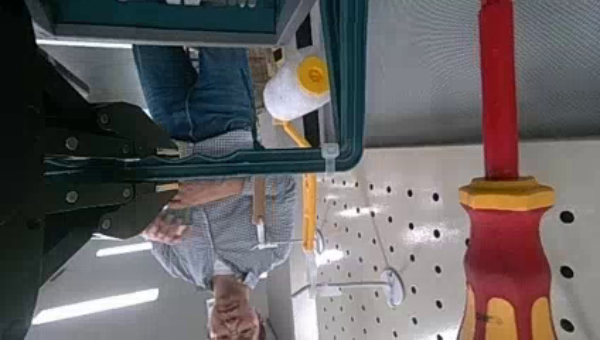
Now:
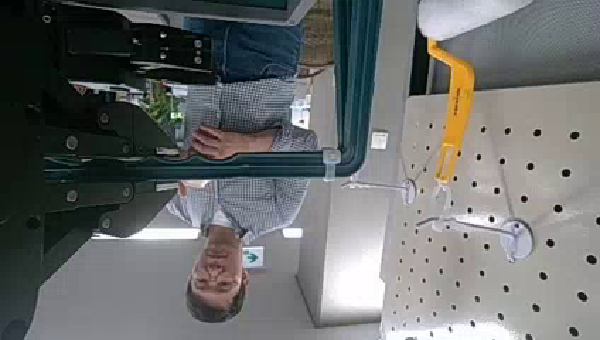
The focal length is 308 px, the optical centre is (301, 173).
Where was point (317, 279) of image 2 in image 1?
[289, 320]
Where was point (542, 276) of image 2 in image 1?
[414, 321]
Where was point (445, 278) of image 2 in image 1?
[356, 324]
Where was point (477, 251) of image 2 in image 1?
[371, 298]
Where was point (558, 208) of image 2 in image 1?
[412, 258]
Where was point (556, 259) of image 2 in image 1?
[419, 305]
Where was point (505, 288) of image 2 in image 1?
[394, 333]
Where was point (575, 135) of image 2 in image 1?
[410, 193]
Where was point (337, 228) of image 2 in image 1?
[299, 264]
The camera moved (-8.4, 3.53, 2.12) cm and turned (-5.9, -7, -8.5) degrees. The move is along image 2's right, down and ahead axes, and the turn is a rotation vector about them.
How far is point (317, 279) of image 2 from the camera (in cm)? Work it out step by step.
In image 1: (289, 320)
Lens distortion: small
Without the rotation = (289, 320) rotated by (5.9, 7, 8.5) degrees = (308, 282)
Parallax in x = 308 - 317 = -9 px, too small to triangulate
Depth ≈ 270.2 cm
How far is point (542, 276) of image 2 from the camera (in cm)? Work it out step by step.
In image 1: (414, 321)
Lens distortion: small
Without the rotation = (414, 321) rotated by (5.9, 7, 8.5) degrees = (431, 307)
Parallax in x = 431 - 542 = -111 px
Pixels from centre = 431 - 301 = 130 px
Depth = (focal length · move right - pixels from centre · move ahead) / parallax = (308 · (-8.4) - 130 · 2.12) / (-111) = (-2587.2 - 275.6) / (-111) = -2862.8 / (-111) = 25.8 cm
